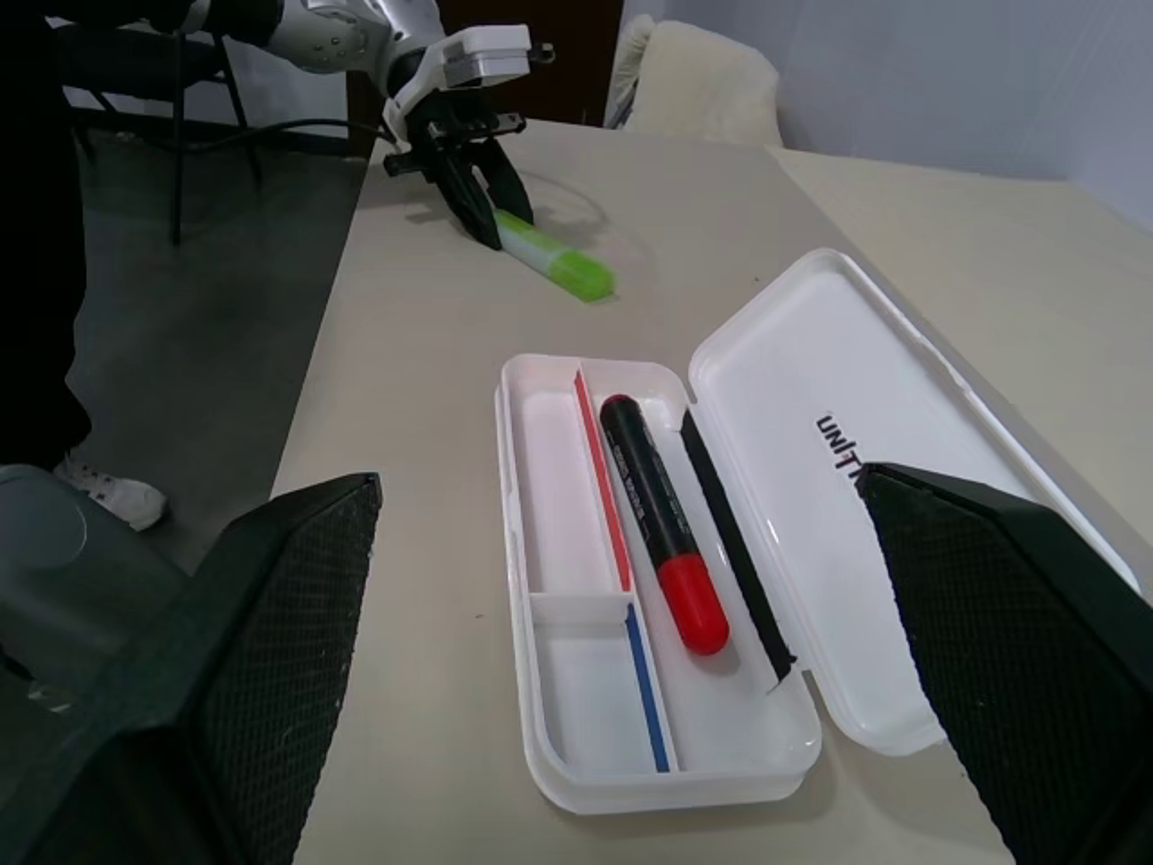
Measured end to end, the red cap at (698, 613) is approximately 3 cm.
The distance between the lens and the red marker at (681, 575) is 24 cm.
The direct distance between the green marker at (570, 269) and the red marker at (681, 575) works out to 23 cm.
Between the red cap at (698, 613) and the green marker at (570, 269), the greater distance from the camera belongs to the green marker.
